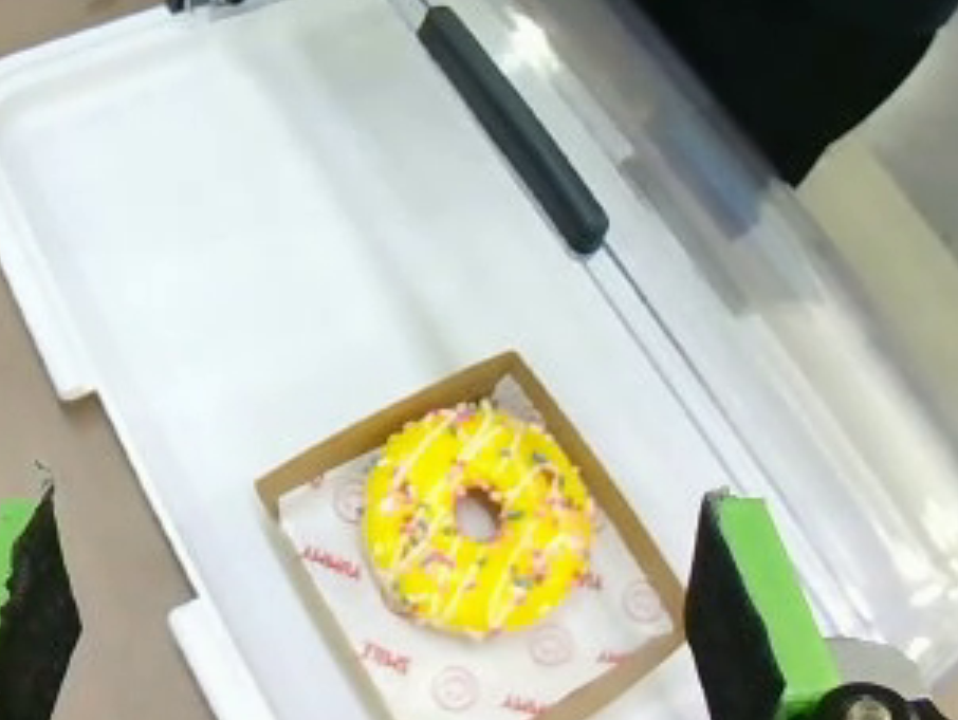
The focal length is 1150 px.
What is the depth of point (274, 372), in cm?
49.4
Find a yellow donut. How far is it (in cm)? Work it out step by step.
Location: (464, 585)
Edge pixels: (366, 520), (588, 520)
Size in the image = 588 - 366 = 222 px
True size ~ 8.9 cm
Depth = focal length * true size / size in the image = 1150 * 8.9 / 222 = 46.1 cm
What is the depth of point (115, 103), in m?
0.556
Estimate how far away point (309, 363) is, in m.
0.498
